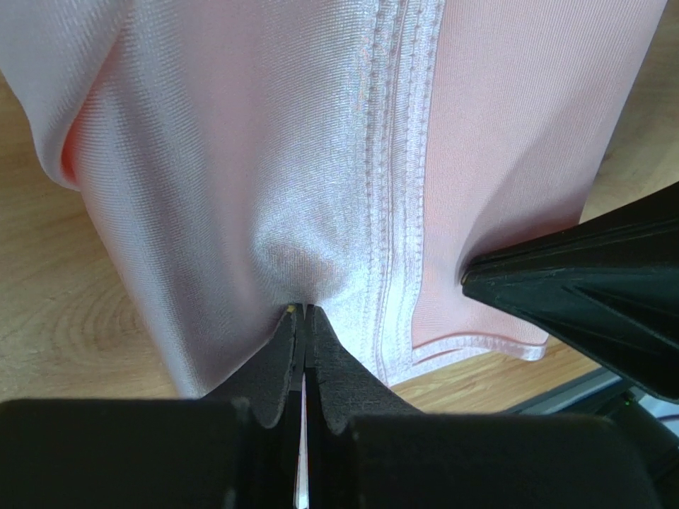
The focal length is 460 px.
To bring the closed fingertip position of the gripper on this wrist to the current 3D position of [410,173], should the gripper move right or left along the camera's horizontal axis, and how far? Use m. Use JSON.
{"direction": "right", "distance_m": 0.032}

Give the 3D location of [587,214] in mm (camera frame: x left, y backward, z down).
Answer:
(-114, -219, -18)

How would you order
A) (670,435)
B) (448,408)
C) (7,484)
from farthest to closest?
(670,435)
(448,408)
(7,484)

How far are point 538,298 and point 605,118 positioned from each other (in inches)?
2.61

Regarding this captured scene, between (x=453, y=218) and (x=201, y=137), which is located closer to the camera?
(x=201, y=137)

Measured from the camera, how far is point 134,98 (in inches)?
3.43

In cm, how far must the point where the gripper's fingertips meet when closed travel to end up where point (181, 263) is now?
4.9

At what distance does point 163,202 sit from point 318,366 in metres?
0.051

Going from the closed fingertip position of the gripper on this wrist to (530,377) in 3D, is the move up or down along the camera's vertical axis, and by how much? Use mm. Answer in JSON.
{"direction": "down", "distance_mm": 65}

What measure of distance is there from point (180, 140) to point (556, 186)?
138 mm

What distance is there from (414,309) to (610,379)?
366 mm

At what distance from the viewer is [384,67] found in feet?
0.372

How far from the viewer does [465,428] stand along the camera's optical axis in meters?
0.033

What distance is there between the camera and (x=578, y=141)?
0.165m

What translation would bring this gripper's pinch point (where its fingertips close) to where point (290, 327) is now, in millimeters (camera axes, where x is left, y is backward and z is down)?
(2, 29, -1)

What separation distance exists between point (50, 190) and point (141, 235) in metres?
0.021

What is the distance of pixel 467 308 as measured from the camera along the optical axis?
0.198 m

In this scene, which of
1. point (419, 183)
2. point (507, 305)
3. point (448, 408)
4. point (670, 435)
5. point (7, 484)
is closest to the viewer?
point (7, 484)

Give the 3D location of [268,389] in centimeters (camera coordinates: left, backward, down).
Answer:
(1.3, -8.0, 2.4)

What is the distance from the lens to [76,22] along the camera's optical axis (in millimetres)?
74

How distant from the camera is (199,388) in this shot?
0.141m

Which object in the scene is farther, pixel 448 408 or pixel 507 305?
pixel 448 408

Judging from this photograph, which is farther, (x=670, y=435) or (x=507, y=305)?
(x=670, y=435)

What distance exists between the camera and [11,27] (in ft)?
0.233

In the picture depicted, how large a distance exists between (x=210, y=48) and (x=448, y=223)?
0.101 m

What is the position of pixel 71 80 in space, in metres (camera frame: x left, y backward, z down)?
(0.048, -0.078, -0.031)

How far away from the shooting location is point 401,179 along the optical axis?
0.138m
